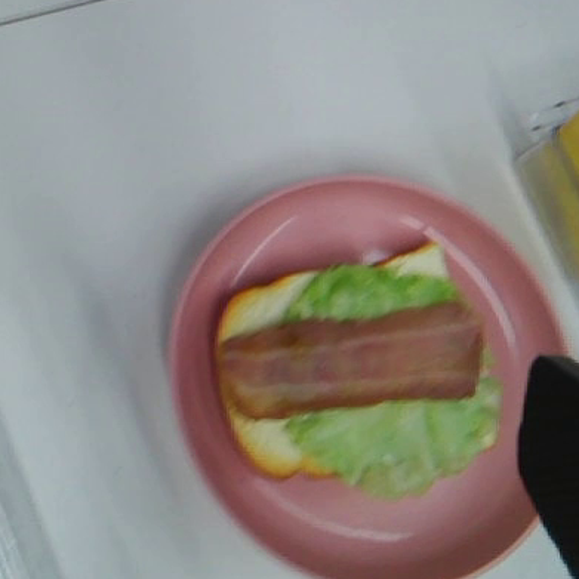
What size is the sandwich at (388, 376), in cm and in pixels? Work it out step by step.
Real span: about 13.7 cm
Opposite edges: (227, 412), (488, 355)
Span in the image = sqrt((488 - 227)^2 + (412 - 355)^2) = 267 px
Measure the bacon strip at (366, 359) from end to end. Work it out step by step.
Real span: about 13.5 cm
Opposite edges: (219, 375), (481, 347)
Span in the image = sqrt((481 - 219)^2 + (375 - 347)^2) = 263 px
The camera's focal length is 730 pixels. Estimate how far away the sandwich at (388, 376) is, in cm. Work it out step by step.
Depth = focal length * real span / span in the image = 730 * 13.7 / 267 = 37.5 cm
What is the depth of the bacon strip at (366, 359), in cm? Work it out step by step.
Depth = focal length * real span / span in the image = 730 * 13.5 / 263 = 37.5 cm
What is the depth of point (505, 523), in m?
0.368
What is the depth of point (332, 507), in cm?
37.0
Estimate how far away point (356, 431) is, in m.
0.357
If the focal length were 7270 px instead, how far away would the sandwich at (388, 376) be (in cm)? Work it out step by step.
Depth = focal length * real span / span in the image = 7270 * 13.7 / 267 = 373.0 cm
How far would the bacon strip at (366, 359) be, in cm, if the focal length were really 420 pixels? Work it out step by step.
Depth = focal length * real span / span in the image = 420 * 13.5 / 263 = 21.6 cm
